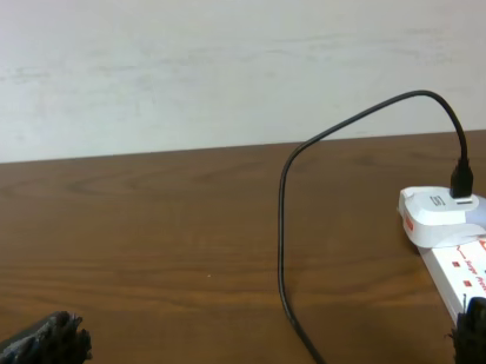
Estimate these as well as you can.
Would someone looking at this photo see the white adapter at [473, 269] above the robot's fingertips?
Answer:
Yes.
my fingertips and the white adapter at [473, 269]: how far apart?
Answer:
Measured at the fingertips, my distance to the white adapter at [473, 269] is 27.0 cm.
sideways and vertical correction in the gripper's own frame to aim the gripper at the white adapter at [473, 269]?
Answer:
To line the gripper up with the white adapter at [473, 269] in its own frame, it should move 16.9 cm right and 10.4 cm down.
